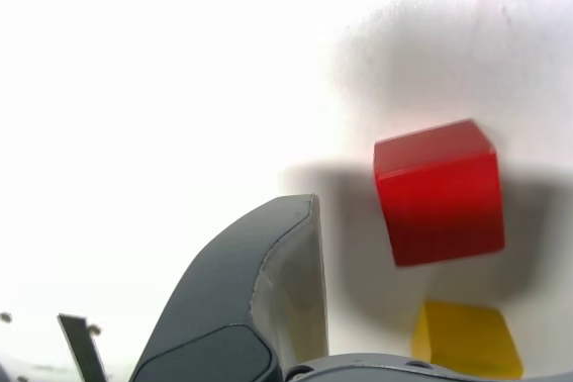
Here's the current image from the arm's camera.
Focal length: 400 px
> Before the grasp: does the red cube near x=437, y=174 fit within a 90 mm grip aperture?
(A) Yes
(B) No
A
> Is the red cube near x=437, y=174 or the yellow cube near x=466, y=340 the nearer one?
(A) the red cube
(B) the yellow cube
A
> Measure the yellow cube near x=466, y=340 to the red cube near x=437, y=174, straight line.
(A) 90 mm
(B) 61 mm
A
